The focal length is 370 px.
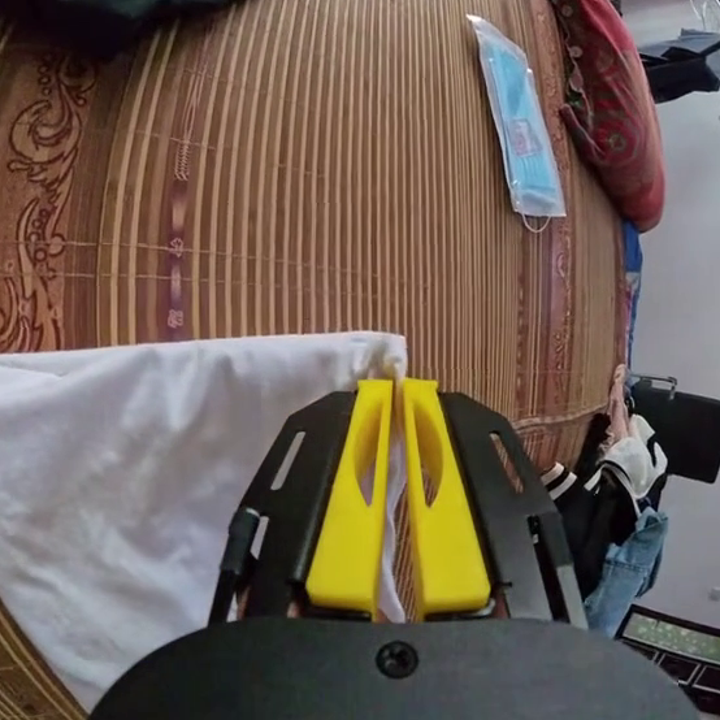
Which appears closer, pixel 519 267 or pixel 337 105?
pixel 337 105

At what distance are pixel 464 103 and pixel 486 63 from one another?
0.102m

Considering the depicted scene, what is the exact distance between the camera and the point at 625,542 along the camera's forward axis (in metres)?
0.601

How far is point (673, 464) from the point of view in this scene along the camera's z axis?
177.8 cm

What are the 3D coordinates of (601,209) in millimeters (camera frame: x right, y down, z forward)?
(561, -367, 708)

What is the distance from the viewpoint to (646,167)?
1.953 feet

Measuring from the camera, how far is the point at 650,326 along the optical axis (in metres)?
2.355

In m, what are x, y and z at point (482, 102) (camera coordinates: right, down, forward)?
(0.166, -0.372, 0.431)

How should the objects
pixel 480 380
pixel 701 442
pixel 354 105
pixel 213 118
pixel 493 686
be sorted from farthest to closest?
pixel 701 442
pixel 480 380
pixel 354 105
pixel 213 118
pixel 493 686

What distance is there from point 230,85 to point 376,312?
0.765ft

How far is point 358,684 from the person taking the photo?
41 millimetres

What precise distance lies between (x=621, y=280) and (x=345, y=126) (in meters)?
0.950

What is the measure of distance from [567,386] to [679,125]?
11.125ft

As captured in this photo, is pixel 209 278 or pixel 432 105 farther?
pixel 432 105

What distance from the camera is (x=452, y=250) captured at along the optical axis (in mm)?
402

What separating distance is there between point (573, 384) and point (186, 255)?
675 mm

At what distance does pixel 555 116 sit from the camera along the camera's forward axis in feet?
1.696

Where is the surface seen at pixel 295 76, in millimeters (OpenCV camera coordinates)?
(-62, -249, 267)

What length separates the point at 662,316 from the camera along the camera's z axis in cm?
227.8

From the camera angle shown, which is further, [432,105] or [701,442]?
[701,442]

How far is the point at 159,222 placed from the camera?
0.719ft

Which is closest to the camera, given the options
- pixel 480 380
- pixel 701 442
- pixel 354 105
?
pixel 354 105
